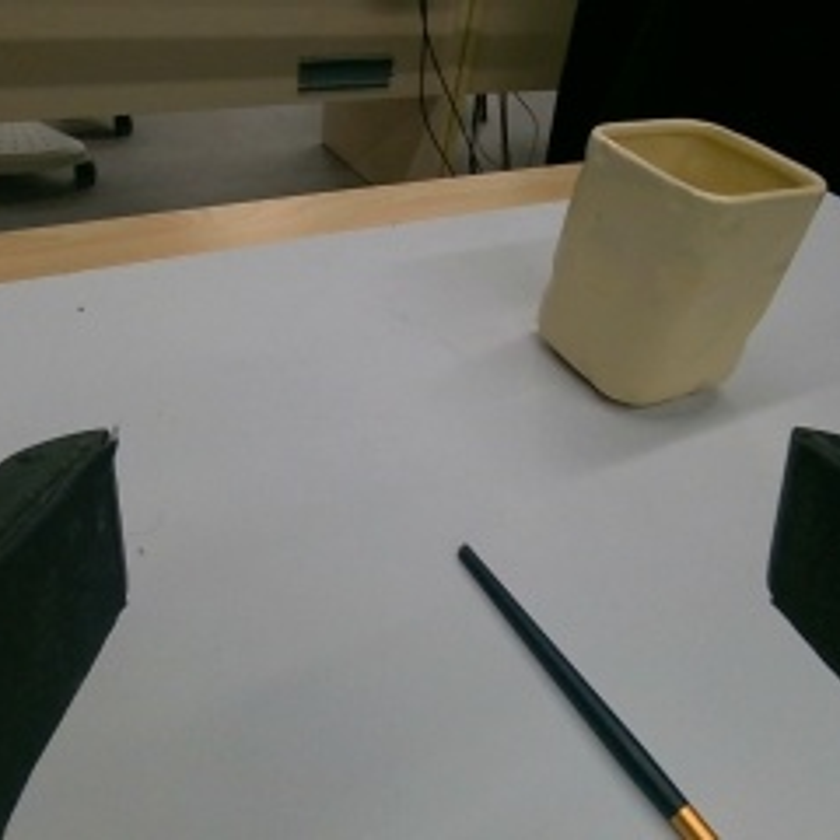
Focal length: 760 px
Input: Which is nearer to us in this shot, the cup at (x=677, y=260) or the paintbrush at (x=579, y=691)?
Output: paintbrush
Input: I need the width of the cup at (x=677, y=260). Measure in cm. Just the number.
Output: 10.0
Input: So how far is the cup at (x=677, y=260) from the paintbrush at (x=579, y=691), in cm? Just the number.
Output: 17.4
